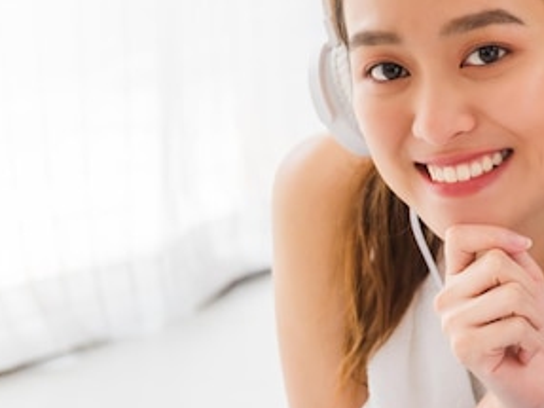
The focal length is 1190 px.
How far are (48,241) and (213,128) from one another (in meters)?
0.48

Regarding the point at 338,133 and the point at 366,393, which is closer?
the point at 338,133

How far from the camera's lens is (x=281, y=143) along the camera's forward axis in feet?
8.18

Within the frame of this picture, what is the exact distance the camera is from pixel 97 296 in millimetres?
2025

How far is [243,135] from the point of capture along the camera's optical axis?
2391 millimetres

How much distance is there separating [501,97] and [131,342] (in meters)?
1.31

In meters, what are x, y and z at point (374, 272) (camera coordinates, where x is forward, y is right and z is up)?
(1.11, 0.10, -0.06)

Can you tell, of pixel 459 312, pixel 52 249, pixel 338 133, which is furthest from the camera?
pixel 52 249

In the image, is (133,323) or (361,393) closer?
(361,393)

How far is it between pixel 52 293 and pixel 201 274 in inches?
15.2

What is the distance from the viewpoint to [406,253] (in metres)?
1.13

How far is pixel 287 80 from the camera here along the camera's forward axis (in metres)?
2.50

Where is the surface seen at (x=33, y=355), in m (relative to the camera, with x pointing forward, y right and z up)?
(1.96, -0.38, -0.24)

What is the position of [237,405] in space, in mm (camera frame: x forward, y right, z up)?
(1739, -49, -290)

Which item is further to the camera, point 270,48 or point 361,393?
point 270,48

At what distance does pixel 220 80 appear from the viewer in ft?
7.43

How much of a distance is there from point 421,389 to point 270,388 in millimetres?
740

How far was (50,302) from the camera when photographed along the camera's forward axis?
194 centimetres

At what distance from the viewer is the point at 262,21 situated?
7.80ft

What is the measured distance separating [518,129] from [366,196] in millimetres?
293

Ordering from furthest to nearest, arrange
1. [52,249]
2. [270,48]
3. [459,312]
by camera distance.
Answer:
[270,48] → [52,249] → [459,312]

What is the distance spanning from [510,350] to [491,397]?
0.09m

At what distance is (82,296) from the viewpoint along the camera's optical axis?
2.01 metres
